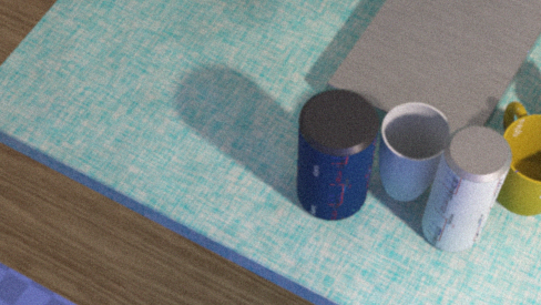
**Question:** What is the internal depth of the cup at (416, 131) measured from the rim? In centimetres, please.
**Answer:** 8

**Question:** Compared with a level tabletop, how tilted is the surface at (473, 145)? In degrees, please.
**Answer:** 0

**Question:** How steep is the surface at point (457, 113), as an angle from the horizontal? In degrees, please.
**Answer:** 0

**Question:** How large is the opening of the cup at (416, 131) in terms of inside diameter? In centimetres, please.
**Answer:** 6

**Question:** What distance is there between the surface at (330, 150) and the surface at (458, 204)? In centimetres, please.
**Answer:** 11

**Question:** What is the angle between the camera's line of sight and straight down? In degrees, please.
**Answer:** 32

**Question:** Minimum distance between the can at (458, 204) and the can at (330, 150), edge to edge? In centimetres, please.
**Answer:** 5

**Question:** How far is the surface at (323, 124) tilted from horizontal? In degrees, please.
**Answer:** 0

